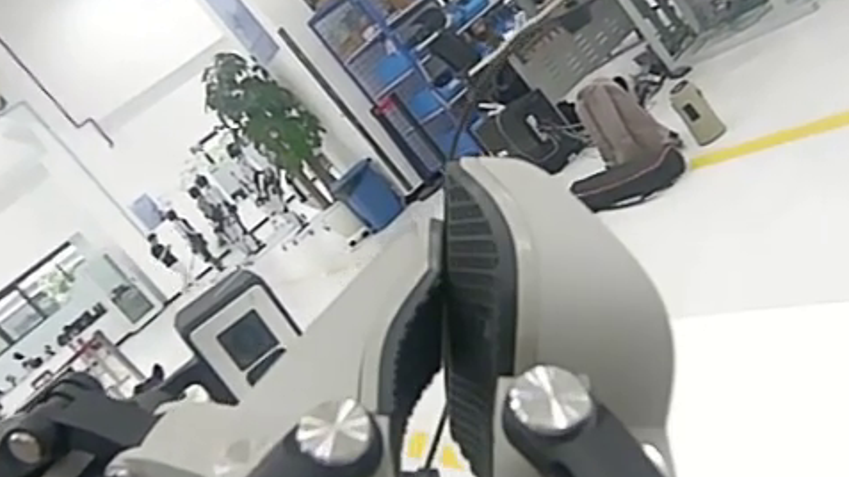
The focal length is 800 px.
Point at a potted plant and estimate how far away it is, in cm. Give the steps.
Position in the image: (250, 98)
Edge pixels: (209, 68), (331, 171)
Apparent size = sqrt((331 - 209)^2 + (171 - 68)^2) = 160 px
Actual size ≈ 114.1 cm
Depth = focal length * actual size / apparent size = 800 * 114.1 / 160 = 570.5 cm
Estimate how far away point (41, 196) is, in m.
7.073
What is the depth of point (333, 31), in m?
4.967
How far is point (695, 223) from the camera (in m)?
2.686
